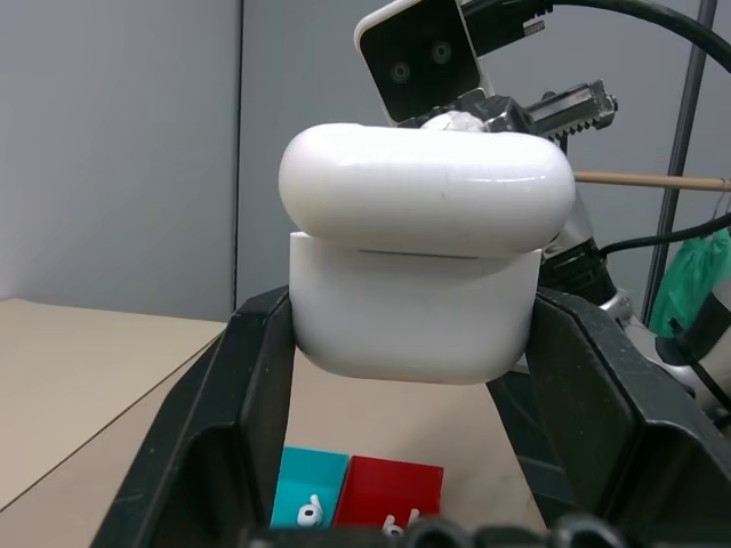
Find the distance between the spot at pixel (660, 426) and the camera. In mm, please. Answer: 58 mm
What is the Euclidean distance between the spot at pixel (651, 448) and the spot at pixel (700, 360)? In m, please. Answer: 0.311 m
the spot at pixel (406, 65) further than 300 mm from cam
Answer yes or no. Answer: No
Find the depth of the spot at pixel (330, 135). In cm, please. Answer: 7.4 cm
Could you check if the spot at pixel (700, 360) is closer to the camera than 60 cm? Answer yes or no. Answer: Yes
